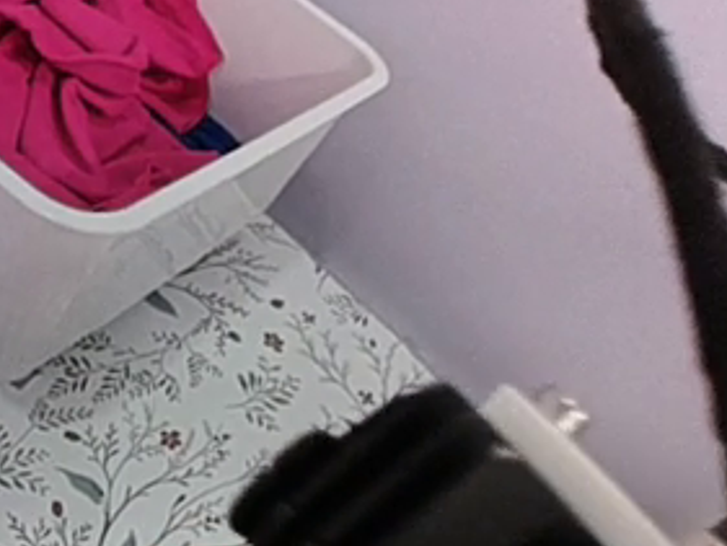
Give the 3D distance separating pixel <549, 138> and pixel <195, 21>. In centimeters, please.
~28.2 cm
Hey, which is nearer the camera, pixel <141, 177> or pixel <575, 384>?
pixel <141, 177>
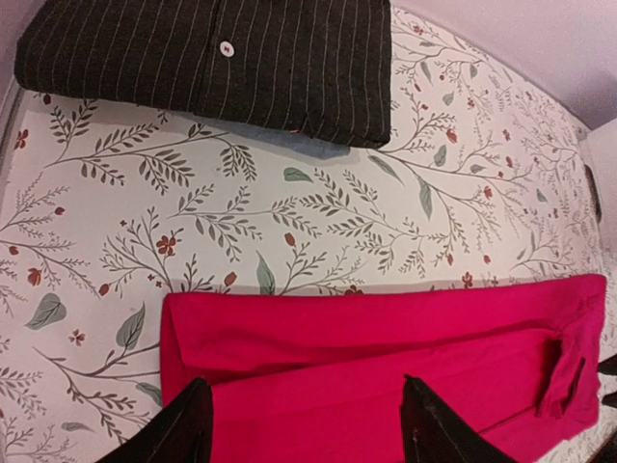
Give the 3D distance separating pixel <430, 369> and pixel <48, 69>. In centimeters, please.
~35.9 cm
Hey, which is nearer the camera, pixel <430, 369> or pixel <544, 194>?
pixel <430, 369>
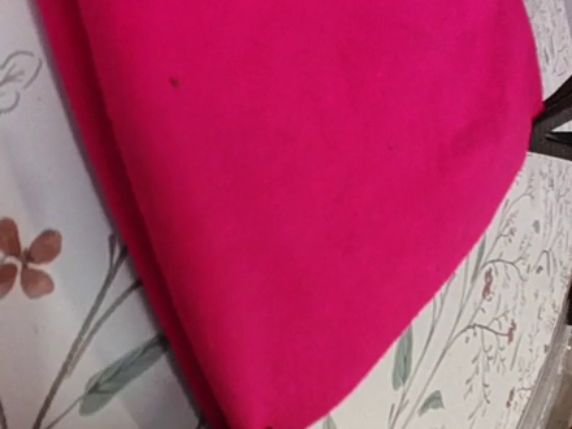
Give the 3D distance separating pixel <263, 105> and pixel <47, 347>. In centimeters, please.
~6.4 cm
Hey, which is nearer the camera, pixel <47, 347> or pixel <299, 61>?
pixel <47, 347>
